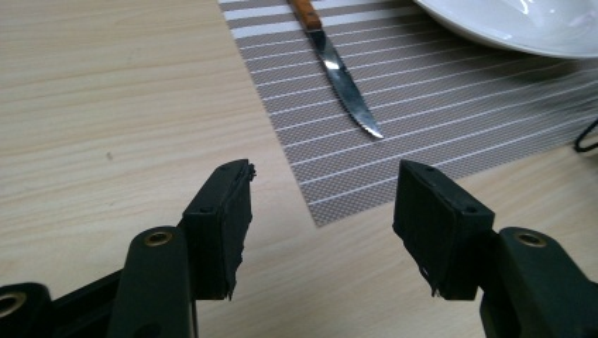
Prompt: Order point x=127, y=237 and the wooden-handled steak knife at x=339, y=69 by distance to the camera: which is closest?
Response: Point x=127, y=237

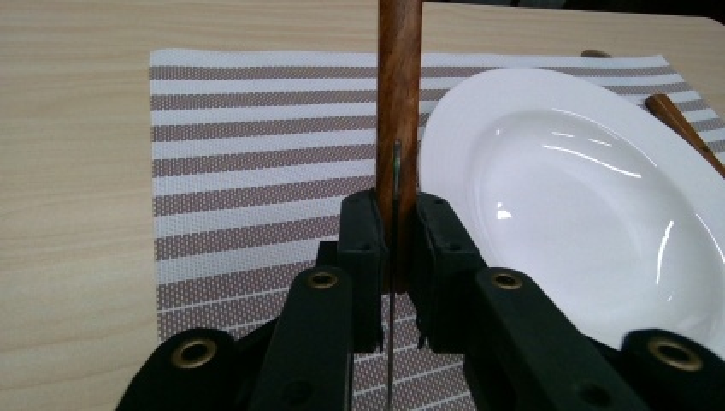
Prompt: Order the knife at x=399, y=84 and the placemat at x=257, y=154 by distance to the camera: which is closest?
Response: The knife

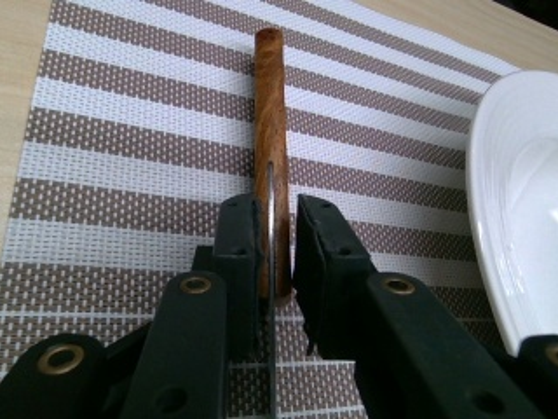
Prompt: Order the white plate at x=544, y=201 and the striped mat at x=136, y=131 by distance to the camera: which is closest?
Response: The striped mat

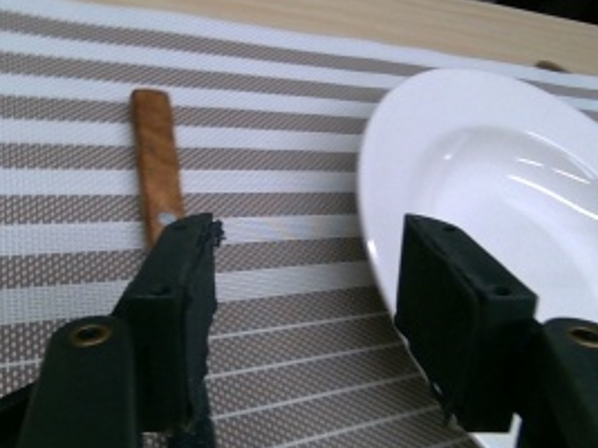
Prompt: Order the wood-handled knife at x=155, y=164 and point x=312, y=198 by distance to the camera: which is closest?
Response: The wood-handled knife at x=155, y=164

